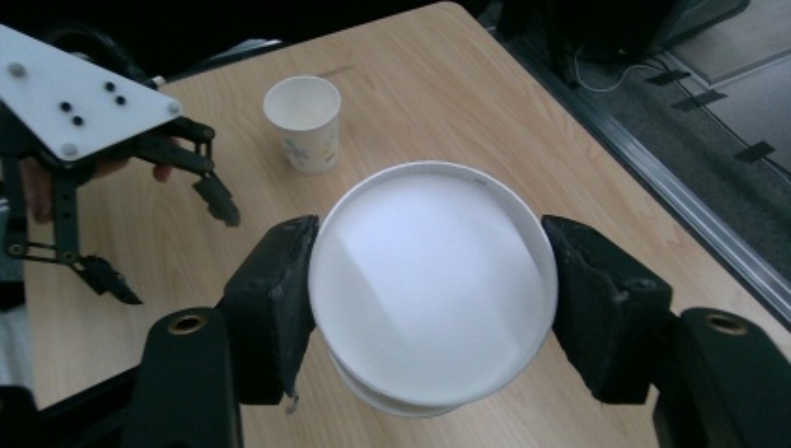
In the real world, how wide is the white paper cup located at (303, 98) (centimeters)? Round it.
7 centimeters.

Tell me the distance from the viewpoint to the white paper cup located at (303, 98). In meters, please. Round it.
0.41 meters.

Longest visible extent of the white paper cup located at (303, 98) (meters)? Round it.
0.09 meters.

